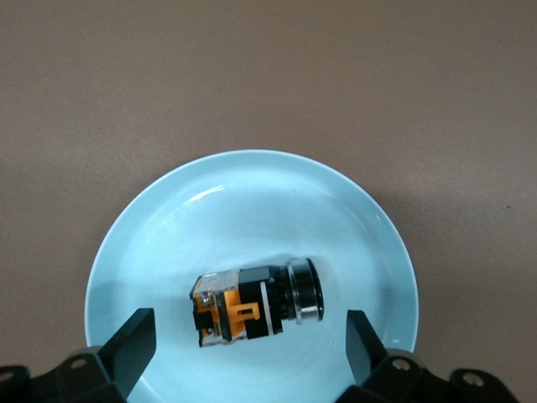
Relative to the jaws, the side-to-side position of the light blue plate at <237, 209> is 0.9 cm to the left.
Viewed through the wrist-mounted camera, the light blue plate at <237, 209> is displaced vertically from the gripper's boresight by 5.7 cm up.
Moving straight along its axis, the tool tip reaches the level of the light blue plate at <237, 209> after 3.0 cm.
